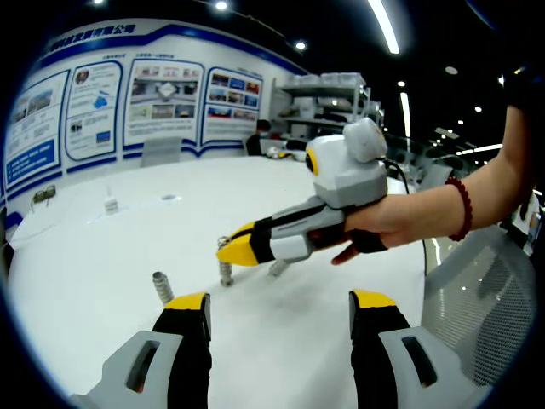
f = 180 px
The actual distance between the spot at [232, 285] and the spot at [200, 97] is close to 238.6cm.
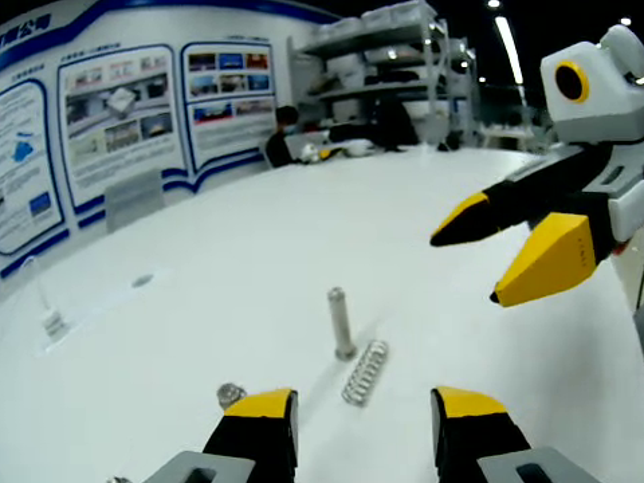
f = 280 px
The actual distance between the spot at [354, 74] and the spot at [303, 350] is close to 272.1cm.
